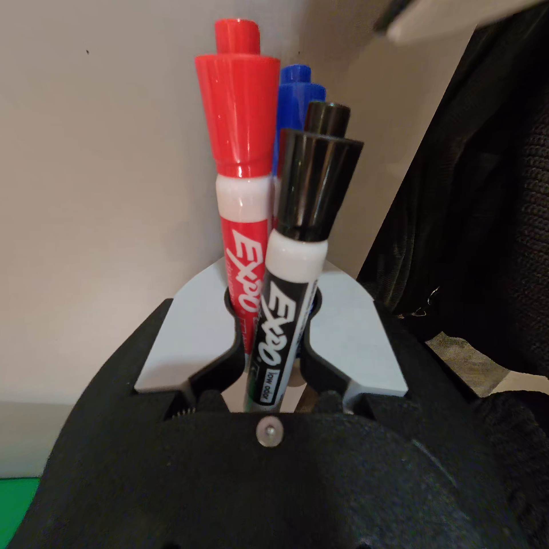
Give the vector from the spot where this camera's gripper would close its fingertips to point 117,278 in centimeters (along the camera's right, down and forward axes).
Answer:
(-9.0, 1.1, -1.0)

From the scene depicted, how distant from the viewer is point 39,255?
12.0cm

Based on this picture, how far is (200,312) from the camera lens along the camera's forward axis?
0.087 metres

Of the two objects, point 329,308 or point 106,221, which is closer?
point 329,308

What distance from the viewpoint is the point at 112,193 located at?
0.380ft

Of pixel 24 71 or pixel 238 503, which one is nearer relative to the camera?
pixel 238 503

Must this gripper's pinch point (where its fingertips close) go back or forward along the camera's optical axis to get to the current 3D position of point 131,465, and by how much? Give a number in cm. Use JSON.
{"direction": "back", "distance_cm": 10.0}

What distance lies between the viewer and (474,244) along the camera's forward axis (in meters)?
0.208

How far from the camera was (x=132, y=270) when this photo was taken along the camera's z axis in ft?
0.442

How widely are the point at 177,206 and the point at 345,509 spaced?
0.133 m

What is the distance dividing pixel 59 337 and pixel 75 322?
1.5 centimetres

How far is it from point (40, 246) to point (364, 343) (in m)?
0.160

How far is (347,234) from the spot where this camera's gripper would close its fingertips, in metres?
0.056

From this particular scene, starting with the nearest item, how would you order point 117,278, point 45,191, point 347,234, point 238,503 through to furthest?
point 238,503, point 45,191, point 117,278, point 347,234

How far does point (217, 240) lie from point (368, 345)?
0.330 ft

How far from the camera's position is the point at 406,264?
0.824ft

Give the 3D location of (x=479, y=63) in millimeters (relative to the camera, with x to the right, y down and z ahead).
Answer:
(164, -169, 184)

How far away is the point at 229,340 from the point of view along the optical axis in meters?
0.076

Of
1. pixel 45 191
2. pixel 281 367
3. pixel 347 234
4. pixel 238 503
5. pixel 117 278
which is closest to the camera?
pixel 238 503

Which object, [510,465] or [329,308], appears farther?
[510,465]

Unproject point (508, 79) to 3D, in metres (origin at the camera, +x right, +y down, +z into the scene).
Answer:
(0.185, -0.154, 0.182)

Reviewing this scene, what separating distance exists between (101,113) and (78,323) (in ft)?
0.384

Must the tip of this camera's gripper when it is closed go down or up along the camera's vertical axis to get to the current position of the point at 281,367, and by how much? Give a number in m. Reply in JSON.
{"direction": "down", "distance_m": 0.042}

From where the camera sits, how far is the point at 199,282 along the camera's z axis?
10.3 centimetres

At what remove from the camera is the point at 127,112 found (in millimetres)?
103

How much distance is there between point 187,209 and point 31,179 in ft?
0.223

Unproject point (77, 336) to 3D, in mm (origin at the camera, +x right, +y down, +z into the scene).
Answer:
(-124, 39, 145)
